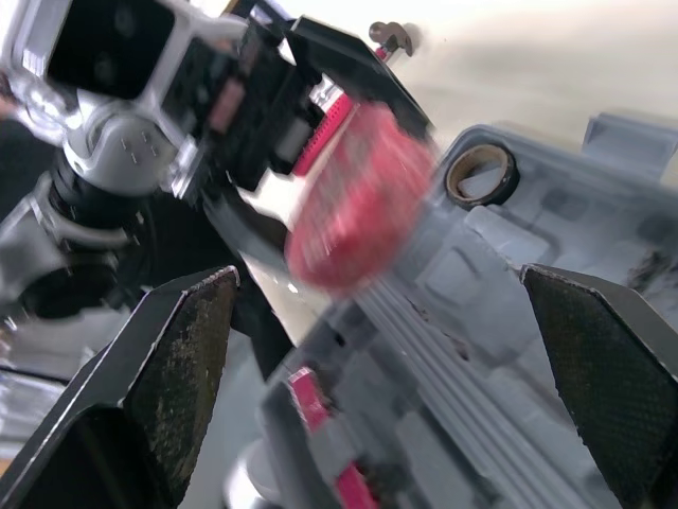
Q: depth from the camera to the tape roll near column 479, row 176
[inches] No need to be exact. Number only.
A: 10
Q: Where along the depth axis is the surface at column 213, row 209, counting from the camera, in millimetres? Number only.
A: 179
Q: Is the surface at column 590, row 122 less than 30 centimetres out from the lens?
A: Yes
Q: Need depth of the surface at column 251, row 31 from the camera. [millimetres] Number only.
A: 159
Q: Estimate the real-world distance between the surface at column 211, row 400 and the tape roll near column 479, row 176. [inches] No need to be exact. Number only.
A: 8
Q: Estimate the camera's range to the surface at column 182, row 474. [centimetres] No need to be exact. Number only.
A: 7
